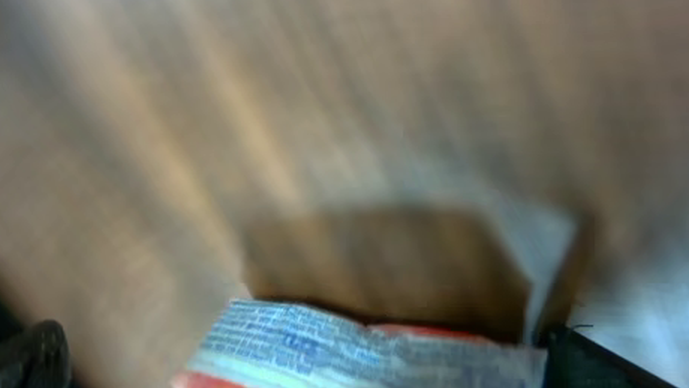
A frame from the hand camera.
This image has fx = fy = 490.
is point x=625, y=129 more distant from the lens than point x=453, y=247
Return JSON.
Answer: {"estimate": false}
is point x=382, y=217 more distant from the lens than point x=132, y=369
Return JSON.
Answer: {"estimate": false}
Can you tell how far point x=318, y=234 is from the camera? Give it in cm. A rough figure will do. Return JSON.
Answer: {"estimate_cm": 10}
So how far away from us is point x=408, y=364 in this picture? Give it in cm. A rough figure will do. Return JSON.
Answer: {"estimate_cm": 10}
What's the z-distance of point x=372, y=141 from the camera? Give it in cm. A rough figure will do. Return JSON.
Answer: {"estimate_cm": 9}
